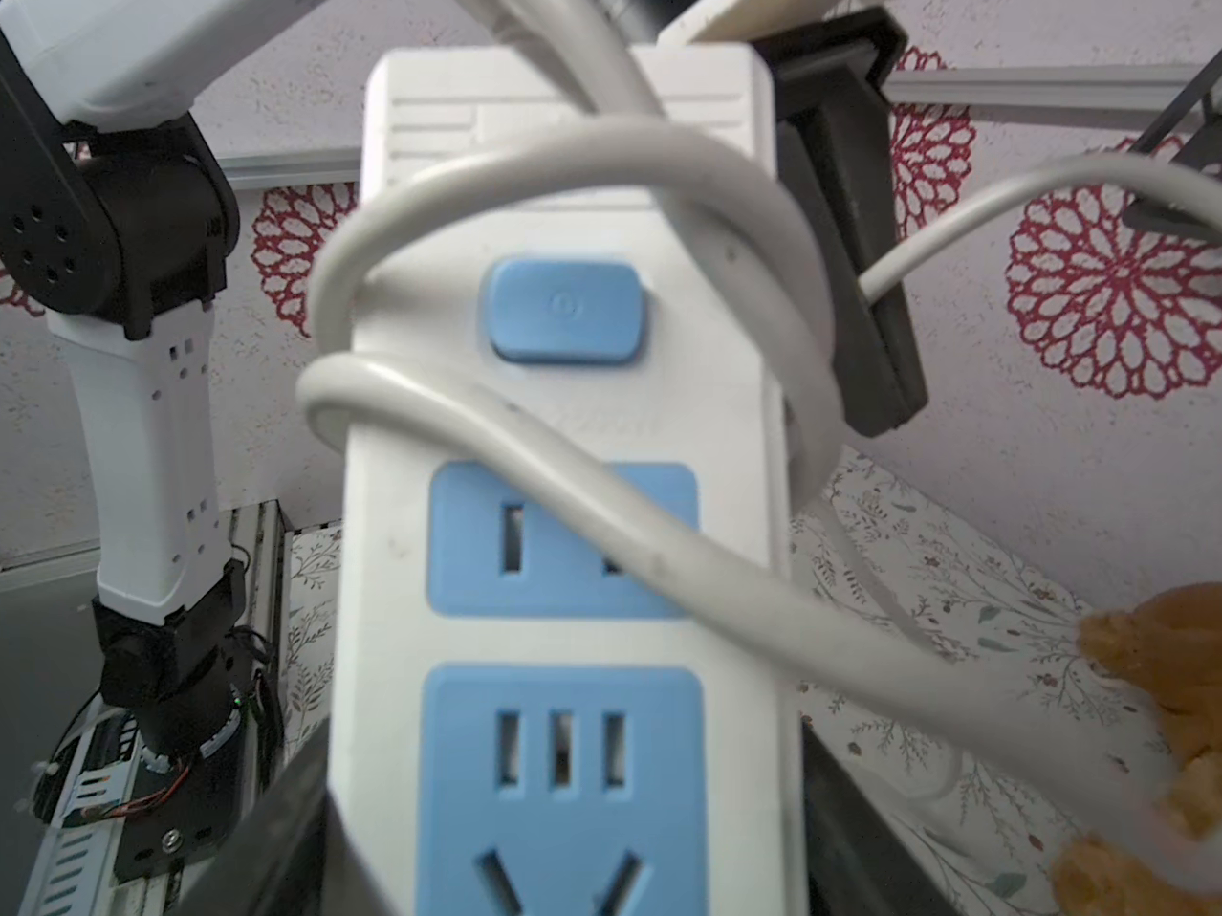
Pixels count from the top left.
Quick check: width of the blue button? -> Approx. 1.2 cm
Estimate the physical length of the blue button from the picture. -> Approx. 2.0 cm
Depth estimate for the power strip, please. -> Approx. 7.6 cm
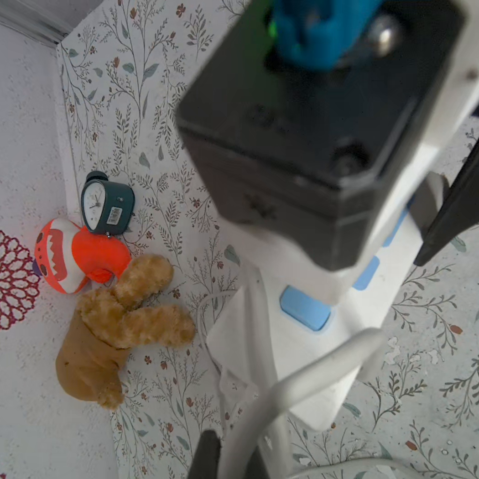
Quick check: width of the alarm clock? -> Approx. 9.8 cm
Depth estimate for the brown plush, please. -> Approx. 47.5 cm
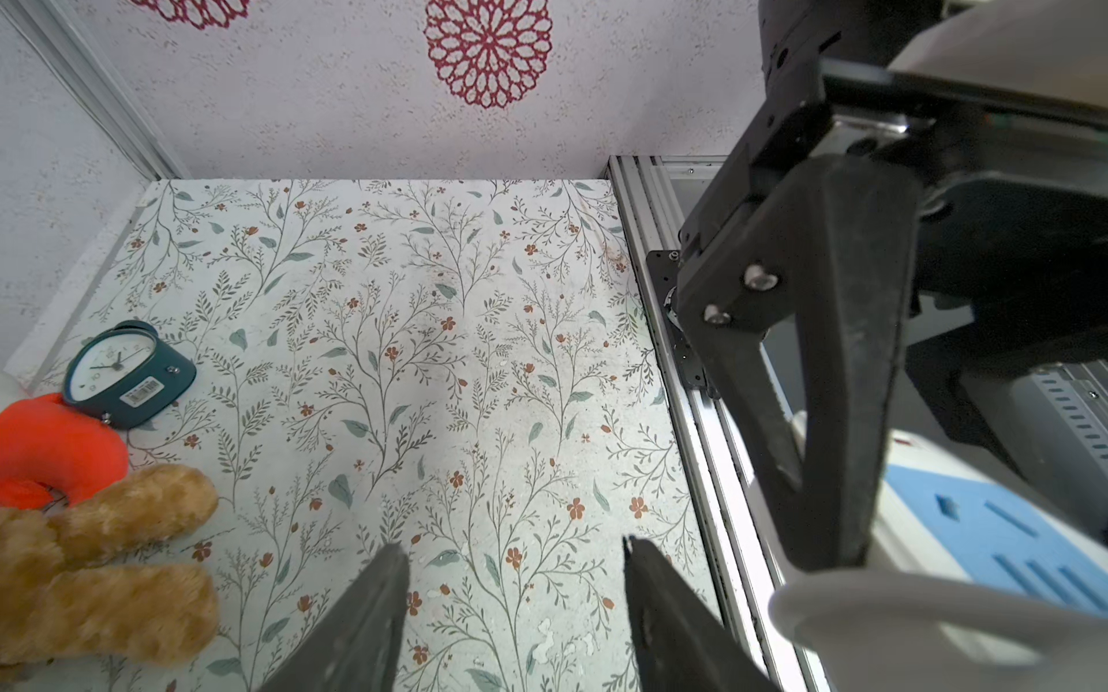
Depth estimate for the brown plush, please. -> Approx. 26.8 cm
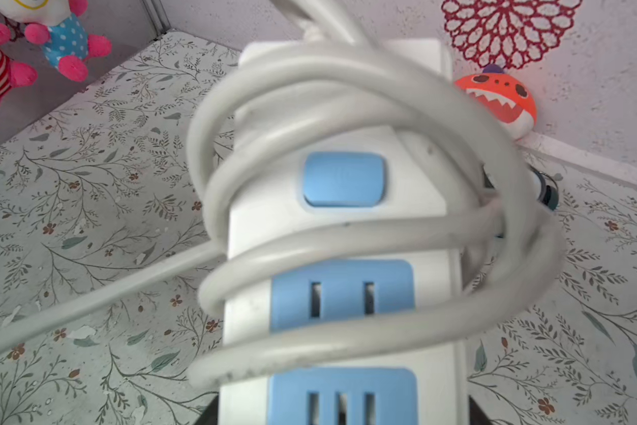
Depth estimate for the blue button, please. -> Approx. 8.1 cm
